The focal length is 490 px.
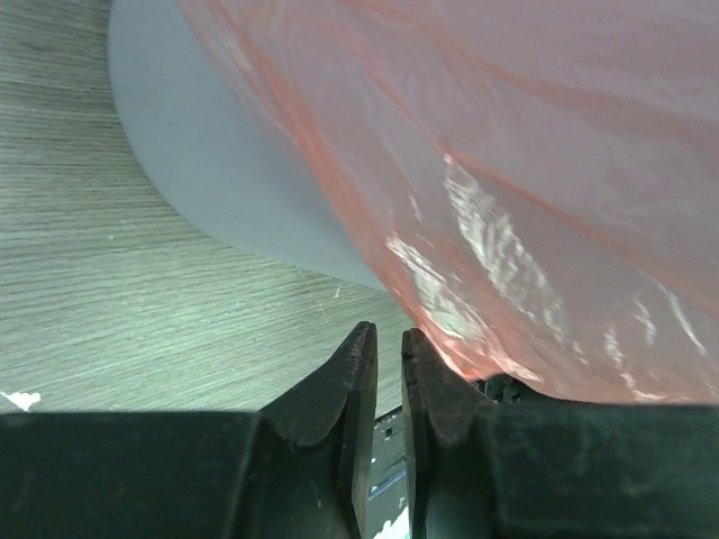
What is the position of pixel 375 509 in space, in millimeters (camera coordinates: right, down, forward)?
(14, 206, 414)

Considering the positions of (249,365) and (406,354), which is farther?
(249,365)

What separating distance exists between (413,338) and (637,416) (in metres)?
0.094

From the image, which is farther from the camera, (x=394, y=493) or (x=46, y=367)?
(x=394, y=493)

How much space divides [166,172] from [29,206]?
0.056 metres

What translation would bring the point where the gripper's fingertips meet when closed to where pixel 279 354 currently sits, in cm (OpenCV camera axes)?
(-6.1, 3.7, 17.2)

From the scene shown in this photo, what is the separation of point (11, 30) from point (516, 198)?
212 millimetres

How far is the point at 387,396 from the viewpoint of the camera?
414 mm

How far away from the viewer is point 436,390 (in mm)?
89

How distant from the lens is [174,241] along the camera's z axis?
26.1 centimetres

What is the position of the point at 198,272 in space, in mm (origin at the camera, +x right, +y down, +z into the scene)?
(-88, 2, 273)

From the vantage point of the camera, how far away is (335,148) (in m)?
0.122

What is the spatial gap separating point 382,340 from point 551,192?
1.014 ft

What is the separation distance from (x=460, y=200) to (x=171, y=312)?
0.201 metres

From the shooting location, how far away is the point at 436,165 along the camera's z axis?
0.353 feet

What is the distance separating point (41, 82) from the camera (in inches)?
8.26

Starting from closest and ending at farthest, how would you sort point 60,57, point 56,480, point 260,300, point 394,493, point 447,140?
point 56,480 → point 447,140 → point 60,57 → point 260,300 → point 394,493

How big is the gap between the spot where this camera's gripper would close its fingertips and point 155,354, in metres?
0.161

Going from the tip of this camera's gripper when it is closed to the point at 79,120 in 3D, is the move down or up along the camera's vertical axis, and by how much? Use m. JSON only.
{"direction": "up", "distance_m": 0.084}

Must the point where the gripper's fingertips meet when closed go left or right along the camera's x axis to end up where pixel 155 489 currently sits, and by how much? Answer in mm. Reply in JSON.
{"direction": "left", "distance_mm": 22}

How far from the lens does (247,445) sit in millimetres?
35

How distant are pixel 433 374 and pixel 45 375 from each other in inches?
7.93

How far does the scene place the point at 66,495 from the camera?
0.032m

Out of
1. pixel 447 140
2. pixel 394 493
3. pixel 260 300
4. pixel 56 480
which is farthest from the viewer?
pixel 394 493

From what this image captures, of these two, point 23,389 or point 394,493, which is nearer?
point 23,389

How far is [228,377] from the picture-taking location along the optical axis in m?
0.295

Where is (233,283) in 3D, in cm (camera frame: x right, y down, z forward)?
(-7.3, 0.8, 28.9)
